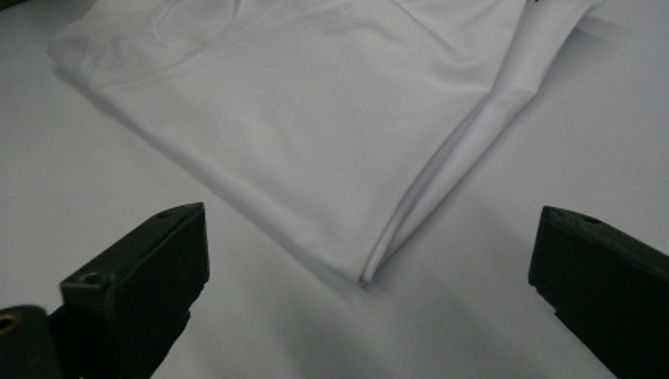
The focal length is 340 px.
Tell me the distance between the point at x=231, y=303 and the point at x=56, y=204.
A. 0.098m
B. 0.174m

A

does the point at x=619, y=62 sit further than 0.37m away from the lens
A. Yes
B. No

B

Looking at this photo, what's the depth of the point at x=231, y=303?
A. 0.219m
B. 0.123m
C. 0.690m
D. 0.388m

B

